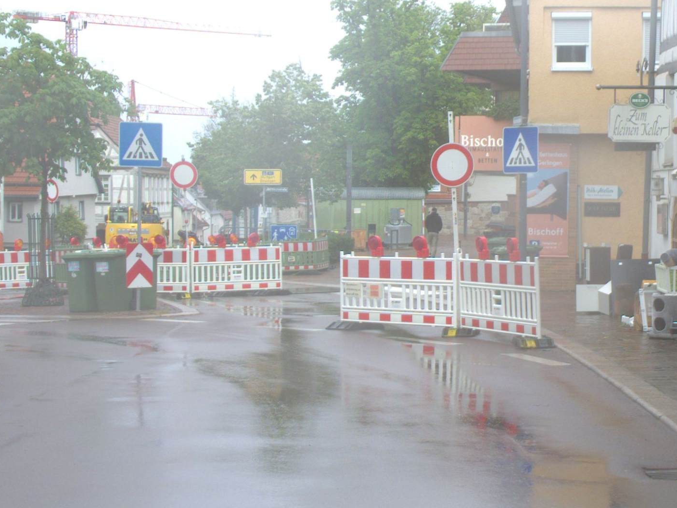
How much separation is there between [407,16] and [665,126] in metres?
54.5

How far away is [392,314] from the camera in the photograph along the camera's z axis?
2293cm

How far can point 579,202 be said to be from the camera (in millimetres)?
34420

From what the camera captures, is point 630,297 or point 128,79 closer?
point 630,297

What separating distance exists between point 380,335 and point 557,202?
12.8 metres

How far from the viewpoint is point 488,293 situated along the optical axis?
21.7 m

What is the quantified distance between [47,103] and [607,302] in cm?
1129

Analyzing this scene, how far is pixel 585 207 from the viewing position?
3441 cm

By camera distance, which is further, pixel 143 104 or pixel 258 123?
pixel 258 123

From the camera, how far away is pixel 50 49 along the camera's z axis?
3094 cm

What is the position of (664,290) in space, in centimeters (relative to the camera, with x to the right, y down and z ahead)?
(436, 48, 2200)

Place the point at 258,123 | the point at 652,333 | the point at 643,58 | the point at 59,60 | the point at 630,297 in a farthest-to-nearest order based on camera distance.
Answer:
the point at 258,123, the point at 643,58, the point at 59,60, the point at 630,297, the point at 652,333

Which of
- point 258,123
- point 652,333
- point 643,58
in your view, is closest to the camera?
point 652,333

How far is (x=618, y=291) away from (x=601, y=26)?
33.4 ft

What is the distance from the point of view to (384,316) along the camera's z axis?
2311 cm

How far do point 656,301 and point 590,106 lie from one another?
41.8ft

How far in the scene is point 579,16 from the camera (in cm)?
3406

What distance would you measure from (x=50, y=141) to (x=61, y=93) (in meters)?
0.93

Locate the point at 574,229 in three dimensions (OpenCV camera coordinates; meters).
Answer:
(4.94, -0.51, 34.44)

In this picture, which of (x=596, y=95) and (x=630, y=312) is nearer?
(x=630, y=312)

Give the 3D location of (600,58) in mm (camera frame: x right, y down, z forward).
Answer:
(5432, -4013, 34099)

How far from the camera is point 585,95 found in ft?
112

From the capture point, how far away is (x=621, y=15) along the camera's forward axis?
33940 mm
